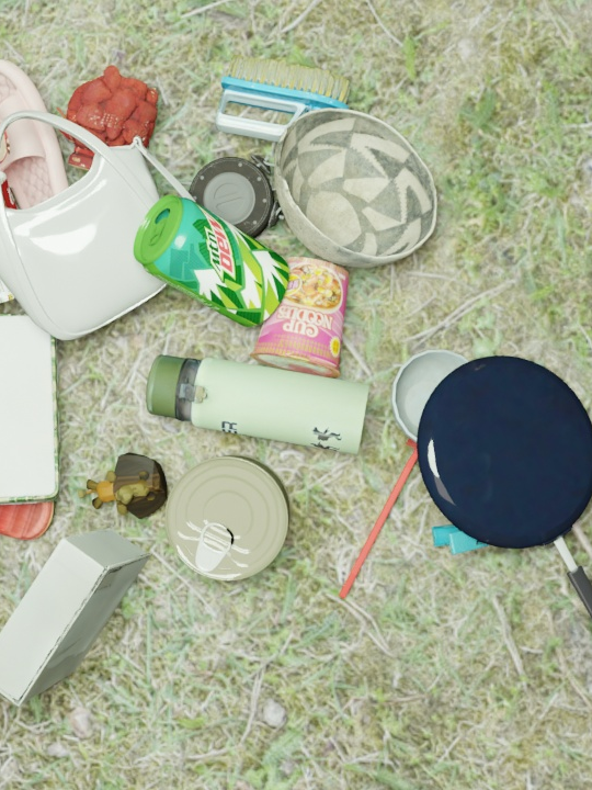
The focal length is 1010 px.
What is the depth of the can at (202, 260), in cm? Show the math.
Edge pixels: (143, 221), (280, 304)
Real size parallel to the image plane: about 16.0 cm
Size in the image = sqrt((280 - 143)^2 + (304 - 221)^2) = 160 px
Distance = focal length * real size / size in the image = 1010 * 16.0 / 160 = 101.0 cm
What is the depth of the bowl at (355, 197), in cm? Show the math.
Edge pixels: (273, 186), (436, 186)
Real size parallel to the image plane: about 16.7 cm
Size in the image = 436 - 273 = 163 px
Distance = focal length * real size / size in the image = 1010 * 16.7 / 163 = 103.5 cm
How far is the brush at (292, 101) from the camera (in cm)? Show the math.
Edge pixels: (221, 85), (347, 106)
Real size parallel to the image plane: about 13.6 cm
Size in the image = sqrt((347 - 221)^2 + (106 - 85)^2) = 128 px
Distance = focal length * real size / size in the image = 1010 * 13.6 / 128 = 107.3 cm
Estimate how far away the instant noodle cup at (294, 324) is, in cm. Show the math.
Edge pixels: (315, 258), (294, 371)
Real size parallel to the image plane: about 11.9 cm
Size in the image = sqrt((315 - 294)^2 + (371 - 258)^2) = 115 px
Distance = focal length * real size / size in the image = 1010 * 11.9 / 115 = 104.5 cm
